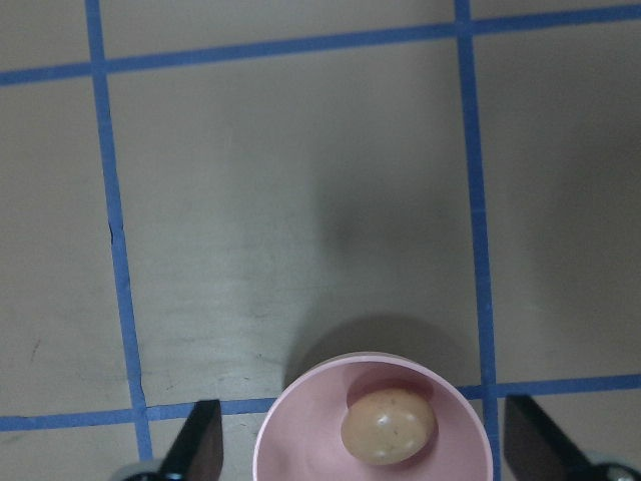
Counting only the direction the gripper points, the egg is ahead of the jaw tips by 5in.
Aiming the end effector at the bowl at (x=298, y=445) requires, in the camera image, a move down.
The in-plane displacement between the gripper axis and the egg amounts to 1in right and 3in down.
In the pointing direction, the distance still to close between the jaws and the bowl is 5in.
